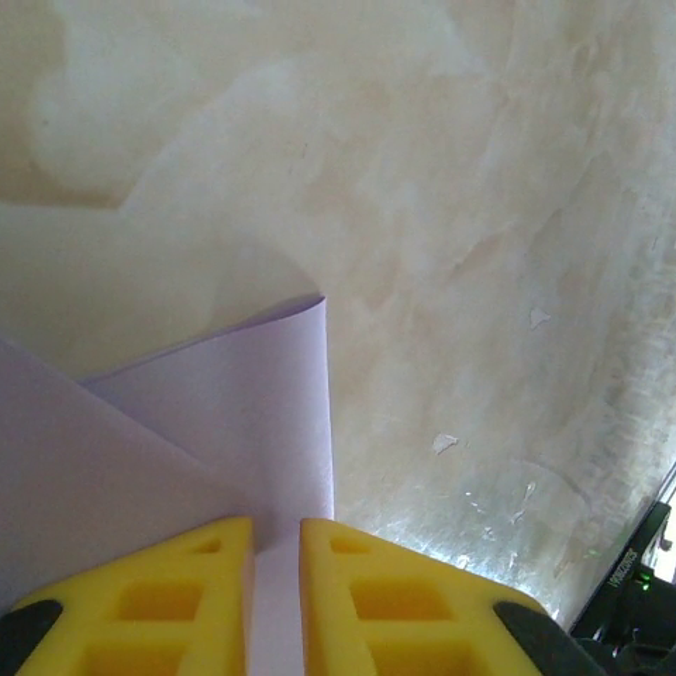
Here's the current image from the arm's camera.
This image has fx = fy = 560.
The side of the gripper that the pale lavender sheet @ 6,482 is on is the left.
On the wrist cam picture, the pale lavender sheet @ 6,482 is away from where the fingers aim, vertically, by 3 cm up.
